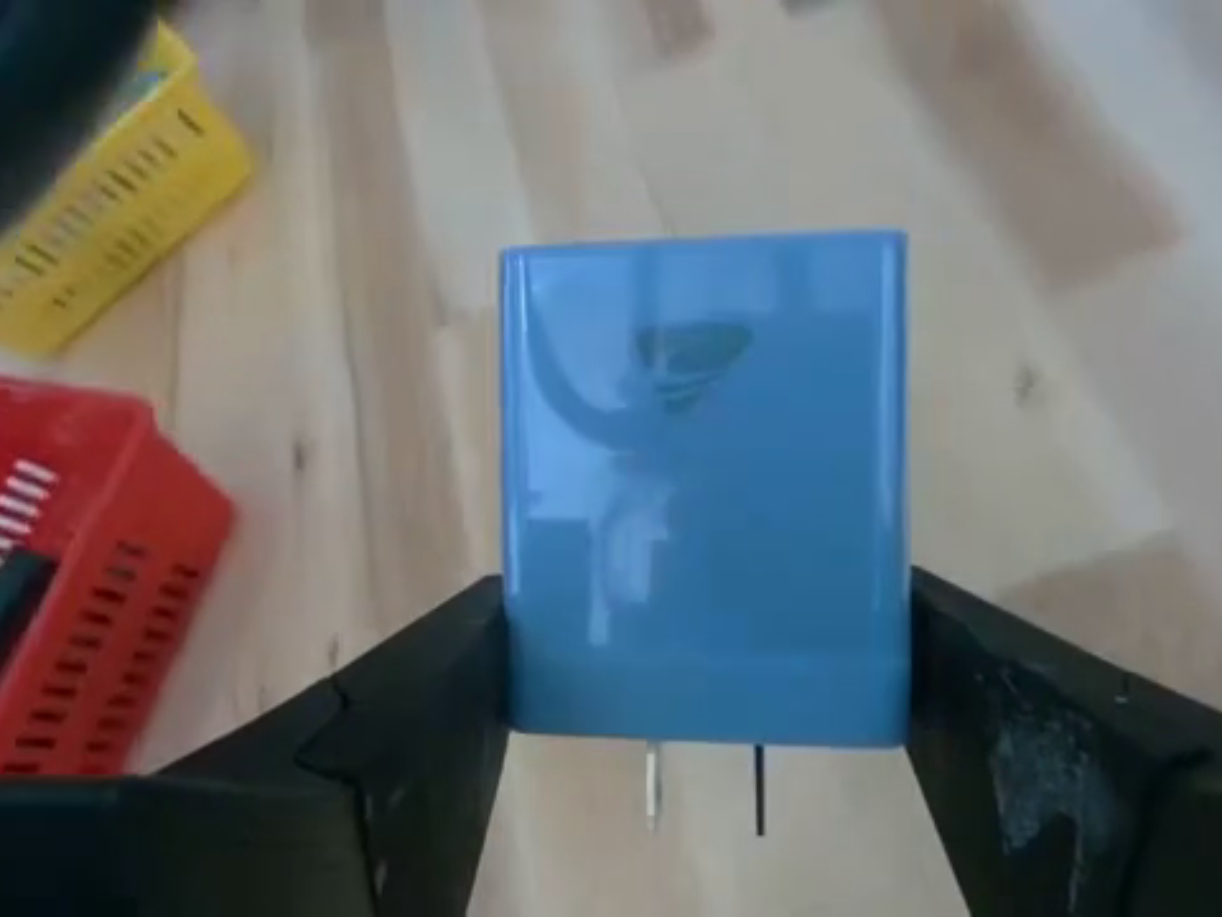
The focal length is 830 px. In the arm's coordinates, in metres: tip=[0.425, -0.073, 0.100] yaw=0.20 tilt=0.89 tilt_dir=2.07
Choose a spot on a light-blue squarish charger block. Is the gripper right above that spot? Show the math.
Light-blue squarish charger block: at (701, 459)
Where the gripper would land: (707, 610)
Gap right in the image ≈ 0.008 m
Gap up in the image ≈ 0.006 m
Image right, in the arm's axes = (cos(yaw), sin(yaw)) = (cos(0.20), sin(0.20)) = (0.980, 0.199)
Image up, in the arm's axes = (-sin(yaw), cos(yaw)) = (-0.199, 0.980)
Move = gap right × image right + gap up × image up = 0.008 × (0.980, 0.199) + 0.006 × (-0.199, 0.980) = (0.007, 0.007) m
Goal = tip + move = (0.425, -0.073) + (0.007, 0.007) = (0.432, -0.066) m
Length of the move = √(0.007² + 0.007²) = 0.010 m
Lined up (within 0.02 m)? 0.010 < 0.02, so yes
